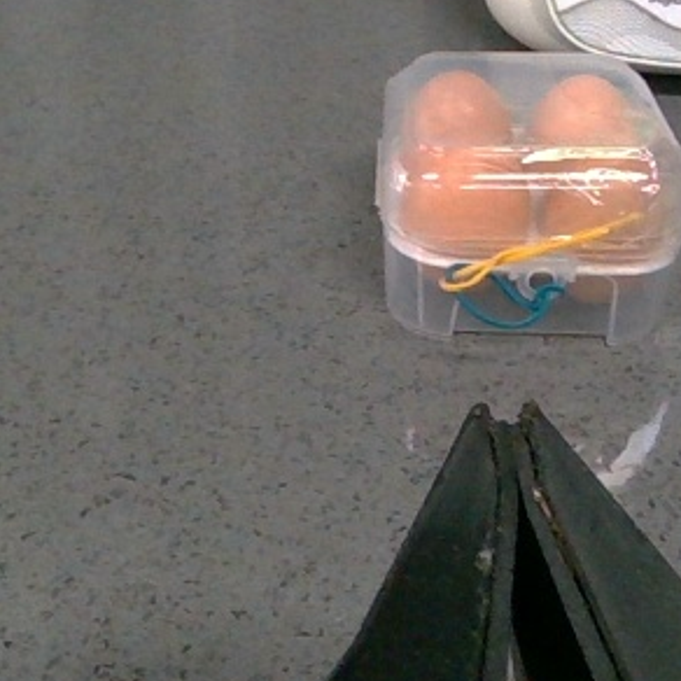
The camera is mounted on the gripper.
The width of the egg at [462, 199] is 0.041 m.
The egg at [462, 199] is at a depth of 0.288 m.
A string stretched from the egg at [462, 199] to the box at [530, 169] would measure 0.023 m.
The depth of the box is 0.287 m.
